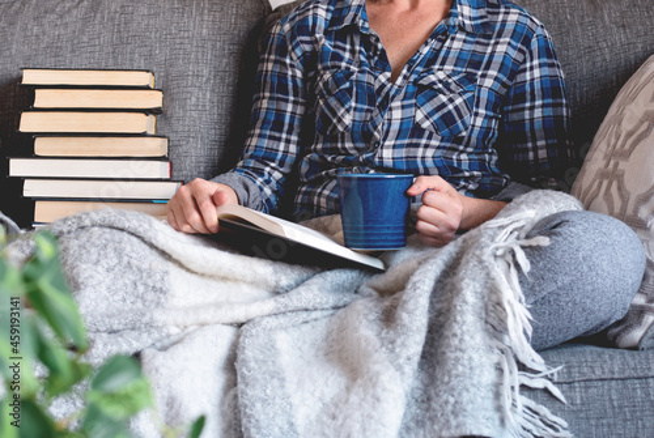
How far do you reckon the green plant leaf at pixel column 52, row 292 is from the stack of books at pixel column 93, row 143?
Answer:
The distance is about 1114mm.
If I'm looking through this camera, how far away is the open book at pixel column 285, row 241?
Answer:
It's roughly 1213mm from the lens.
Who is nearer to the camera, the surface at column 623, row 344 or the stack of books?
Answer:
Looks like the surface at column 623, row 344.
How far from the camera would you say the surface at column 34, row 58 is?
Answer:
About 1766mm from the camera.
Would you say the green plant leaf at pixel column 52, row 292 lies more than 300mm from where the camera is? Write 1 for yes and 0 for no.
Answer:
1
